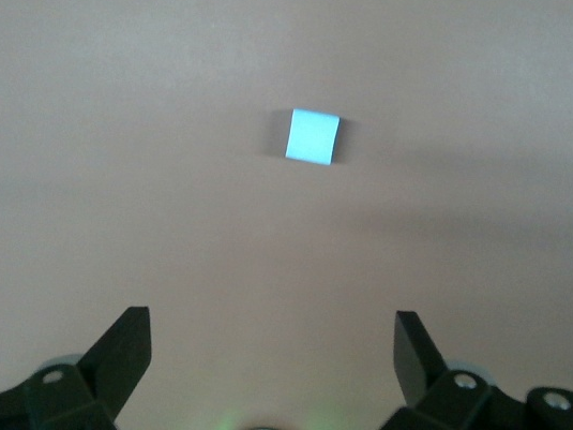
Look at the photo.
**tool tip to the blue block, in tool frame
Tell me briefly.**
It needs 2.8 centimeters right, 9.1 centimeters up and 36.8 centimeters forward.

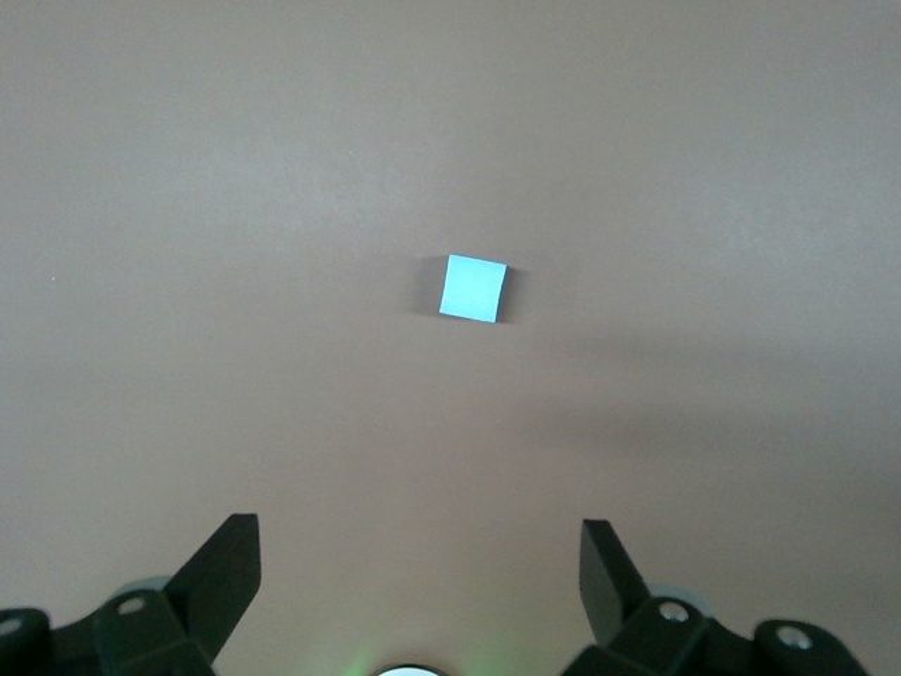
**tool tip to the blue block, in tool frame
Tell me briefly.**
It needs 2.9 centimeters right, 9.2 centimeters up and 40.3 centimeters forward.

